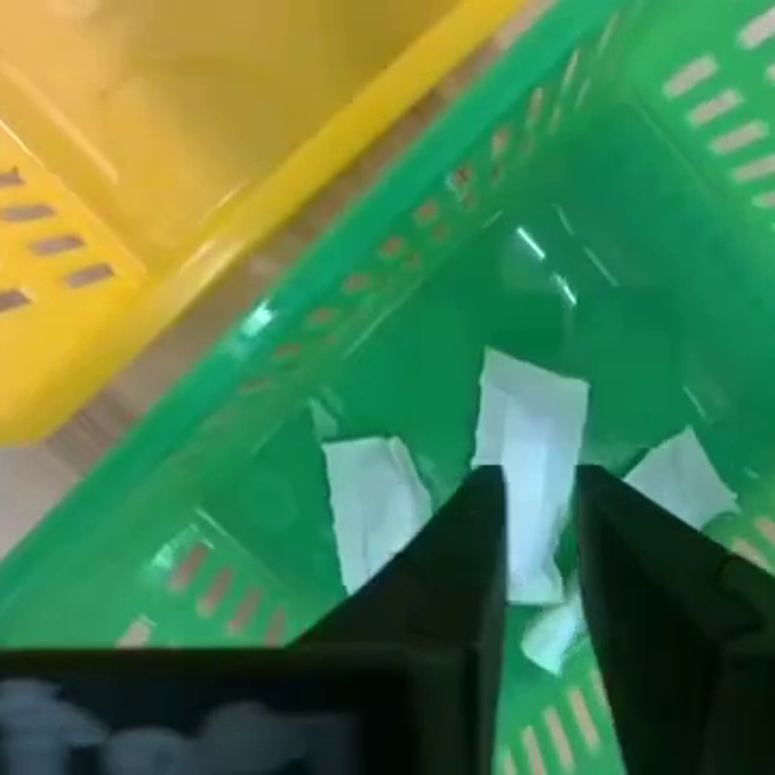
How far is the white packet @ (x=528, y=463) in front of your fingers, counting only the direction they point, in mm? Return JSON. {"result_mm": 36}
